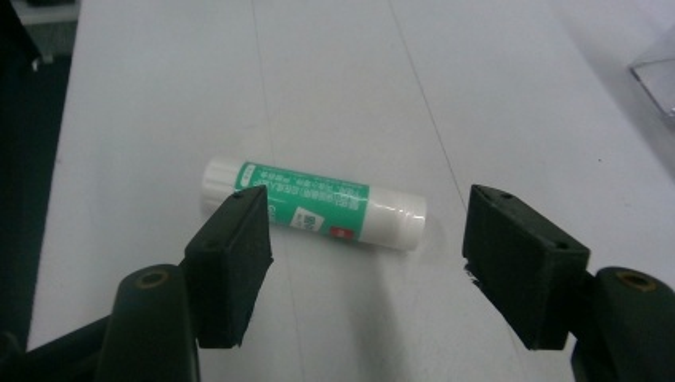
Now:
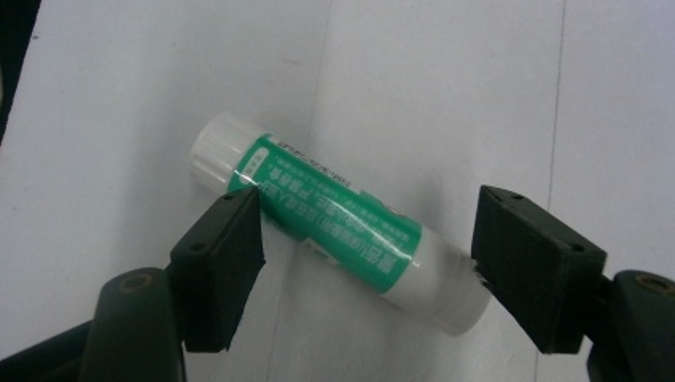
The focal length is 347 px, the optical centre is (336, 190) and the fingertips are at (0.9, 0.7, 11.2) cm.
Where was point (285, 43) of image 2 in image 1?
[241, 115]
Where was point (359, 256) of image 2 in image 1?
[335, 205]
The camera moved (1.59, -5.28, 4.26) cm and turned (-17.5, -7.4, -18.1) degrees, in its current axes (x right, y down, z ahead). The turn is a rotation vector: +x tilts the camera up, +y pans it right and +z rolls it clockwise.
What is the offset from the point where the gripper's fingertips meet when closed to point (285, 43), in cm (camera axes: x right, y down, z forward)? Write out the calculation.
In image 1: (241, 115)
Lens distortion: small
Without the rotation = (241, 115) rotated by (17.5, 7.4, 18.1) degrees = (327, -26)
Parallax in y = -26 - 43 = -69 px
Pixels from centre = -26 - 190 = -216 px
Depth = (focal length · move down - pixels from centre · move ahead) / parallax = (347 · (-5.28) - (-216) · 4.26) / (-69) = (-1832.16 - (-920.16)) / (-69) = -912 / (-69) = 13.2 cm
Right of the camera = (x - centre x) · depth / focal length = (285 - 336) · 13.2 / 347 = -1.9 cm
Down from the camera = (y - centre y) · depth / focal length = (43 - 190) · 13.2 / 347 = -5.6 cm
From the fingertips = (right, down, depth) - fingertips = (-1.9, -5.6, 13.2) - (0.9, 0.7, 11.2) = (-2.8, -6.3, 2.0) cm
Would closing now pinch that exact spot? no
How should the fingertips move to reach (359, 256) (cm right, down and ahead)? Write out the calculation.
In image 1: (335, 205)
Lens distortion: small
Without the rotation = (335, 205) rotated by (17.5, 7.4, 18.1) degrees = (393, 104)
Parallax in y = 104 - 256 = -152 px
Pixels from centre = 104 - 190 = -86 px
Depth = (focal length · move down - pixels from centre · move ahead) / parallax = (347 · (-5.28) - (-86) · 4.26) / (-152) = (-1832.16 - (-366.36)) / (-152) = -1465.8 / (-152) = 9.6 cm
Right of the camera = (x - centre x) · depth / focal length = (359 - 336) · 9.6 / 347 = 0.6 cm
Down from the camera = (y - centre y) · depth / focal length = (256 - 190) · 9.6 / 347 = 1.8 cm
From the fingertips = (right, down, depth) - fingertips = (0.6, 1.8, 9.6) - (0.9, 0.7, 11.2) = (-0.3, 1.1, -1.6) cm
Would closing now pinch that exact spot? yes
